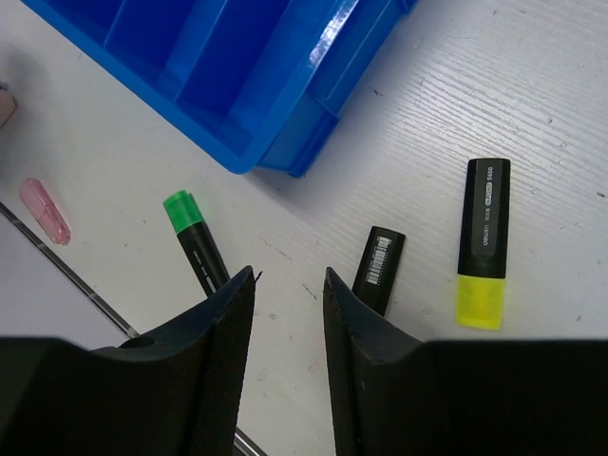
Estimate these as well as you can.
<question>Side offset from my fingertips to the yellow-ended highlighter? Roughly is fine.</question>
<answer>4 inches to the right.</answer>
<question>In this picture, the blue tray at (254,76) is left of the gripper or right?</question>
<answer>Left.</answer>
<question>How far in front of the end effector tip, along its axis, is the yellow-ended highlighter? Roughly is fine.</question>
<answer>About 2 inches.</answer>
